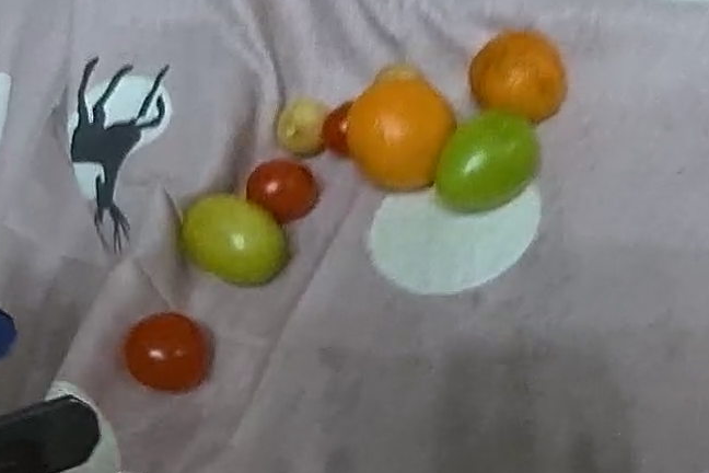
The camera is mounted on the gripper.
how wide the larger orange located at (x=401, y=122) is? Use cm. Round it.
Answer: Just about 4 cm.
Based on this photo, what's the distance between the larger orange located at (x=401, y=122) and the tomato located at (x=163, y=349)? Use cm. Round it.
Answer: It comes to 13 cm.
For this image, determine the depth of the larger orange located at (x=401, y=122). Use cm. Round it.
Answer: 26 cm from the camera.
